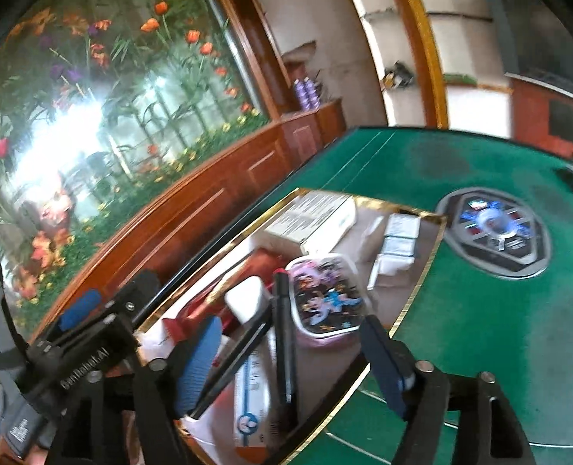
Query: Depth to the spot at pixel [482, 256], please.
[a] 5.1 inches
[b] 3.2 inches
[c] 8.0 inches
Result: c
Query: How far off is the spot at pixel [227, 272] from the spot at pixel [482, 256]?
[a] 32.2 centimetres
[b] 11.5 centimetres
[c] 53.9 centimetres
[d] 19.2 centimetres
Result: a
